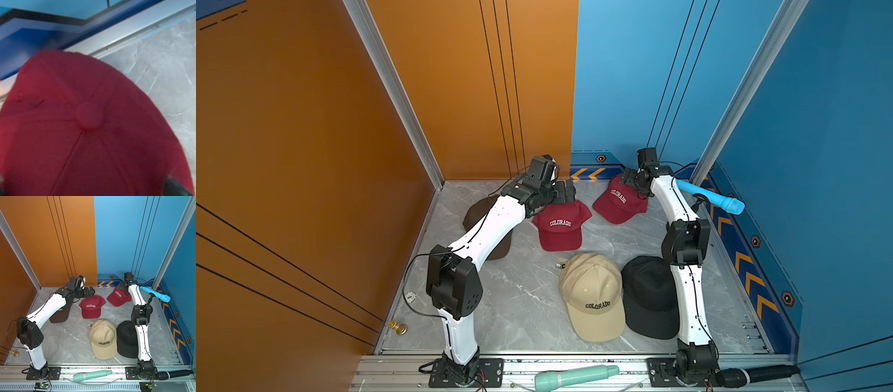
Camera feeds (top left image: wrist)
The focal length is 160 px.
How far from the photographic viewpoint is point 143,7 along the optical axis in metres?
0.214

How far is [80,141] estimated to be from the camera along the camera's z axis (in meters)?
0.094

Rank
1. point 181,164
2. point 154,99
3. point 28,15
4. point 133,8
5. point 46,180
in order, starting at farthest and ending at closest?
point 133,8 → point 154,99 → point 28,15 → point 181,164 → point 46,180

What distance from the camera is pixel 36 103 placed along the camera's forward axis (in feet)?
0.336

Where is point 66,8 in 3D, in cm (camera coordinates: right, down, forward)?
(-3.5, -9.1, 17.4)

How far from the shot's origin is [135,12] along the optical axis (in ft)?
0.702

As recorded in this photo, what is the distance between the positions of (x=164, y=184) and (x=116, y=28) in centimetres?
17.4

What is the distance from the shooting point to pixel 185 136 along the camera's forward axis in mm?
181

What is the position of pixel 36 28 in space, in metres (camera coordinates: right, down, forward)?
(-0.072, -0.074, 0.182)

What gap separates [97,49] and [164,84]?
0.290ft

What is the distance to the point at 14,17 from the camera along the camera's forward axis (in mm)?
157

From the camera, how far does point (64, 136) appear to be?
0.308 ft

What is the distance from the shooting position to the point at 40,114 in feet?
0.322

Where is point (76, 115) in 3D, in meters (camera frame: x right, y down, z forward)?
(-0.013, 0.009, 0.095)

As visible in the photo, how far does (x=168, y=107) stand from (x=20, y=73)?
0.503ft

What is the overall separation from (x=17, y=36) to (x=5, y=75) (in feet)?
0.271

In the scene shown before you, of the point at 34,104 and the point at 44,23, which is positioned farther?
the point at 44,23

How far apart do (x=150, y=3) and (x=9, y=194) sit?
236 mm

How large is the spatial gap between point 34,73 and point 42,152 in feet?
0.173

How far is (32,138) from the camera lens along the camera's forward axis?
0.093 meters

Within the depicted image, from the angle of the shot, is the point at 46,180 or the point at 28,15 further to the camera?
the point at 28,15

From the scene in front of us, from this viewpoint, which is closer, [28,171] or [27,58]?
[28,171]

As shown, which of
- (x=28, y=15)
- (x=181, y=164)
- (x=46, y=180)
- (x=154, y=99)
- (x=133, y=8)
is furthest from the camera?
(x=133, y=8)
